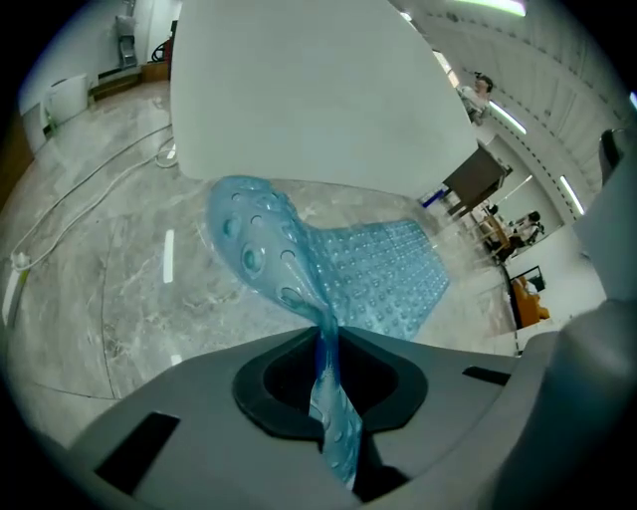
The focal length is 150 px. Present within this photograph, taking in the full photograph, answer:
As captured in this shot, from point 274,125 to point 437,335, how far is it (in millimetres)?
843

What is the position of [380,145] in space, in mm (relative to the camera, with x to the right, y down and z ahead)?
(213, -396, 462)

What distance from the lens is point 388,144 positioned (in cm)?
46.5

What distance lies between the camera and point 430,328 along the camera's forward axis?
43.8 cm

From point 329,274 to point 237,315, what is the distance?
227 mm

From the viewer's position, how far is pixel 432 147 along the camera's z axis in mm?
520

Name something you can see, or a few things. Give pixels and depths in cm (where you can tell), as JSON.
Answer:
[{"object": "mat", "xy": [378, 270], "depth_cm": 45.4}, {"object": "white tub wall", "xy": [300, 91]}]

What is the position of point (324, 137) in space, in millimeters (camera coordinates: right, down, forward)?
(7, -343, 380)

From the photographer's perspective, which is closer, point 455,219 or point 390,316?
point 390,316

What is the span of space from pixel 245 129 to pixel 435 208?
150.6 cm

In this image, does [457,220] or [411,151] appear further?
[457,220]

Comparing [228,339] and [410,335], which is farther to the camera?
[410,335]

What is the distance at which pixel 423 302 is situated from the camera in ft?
1.567

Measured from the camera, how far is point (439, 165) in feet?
2.179

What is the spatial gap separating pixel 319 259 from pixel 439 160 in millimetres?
869

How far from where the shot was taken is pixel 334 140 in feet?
1.307

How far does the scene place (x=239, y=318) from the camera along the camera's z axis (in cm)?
24.8

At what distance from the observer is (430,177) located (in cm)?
75.5
